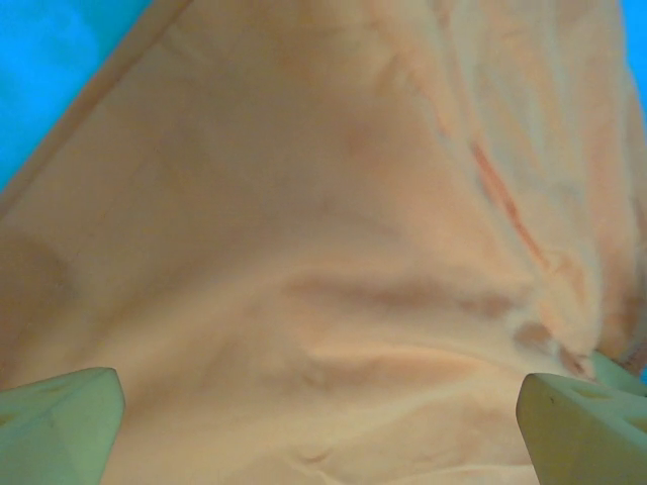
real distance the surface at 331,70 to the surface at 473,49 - 12 cm.
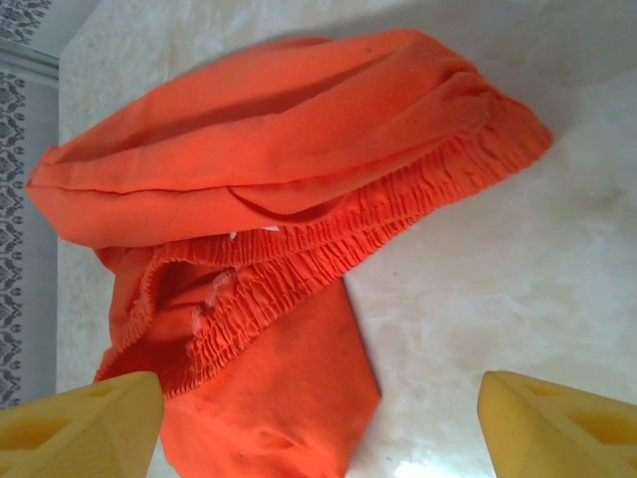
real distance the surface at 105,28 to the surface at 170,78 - 22 cm.
